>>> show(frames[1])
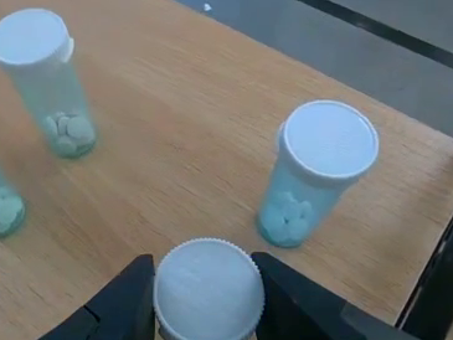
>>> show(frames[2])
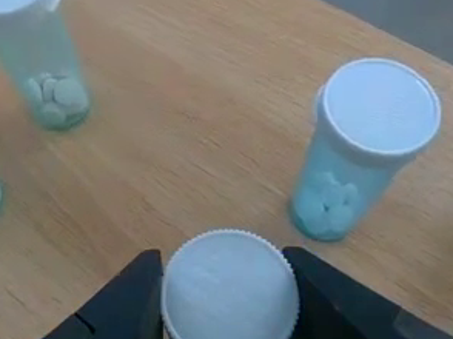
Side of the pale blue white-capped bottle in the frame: right.
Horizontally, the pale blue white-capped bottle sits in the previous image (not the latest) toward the right.
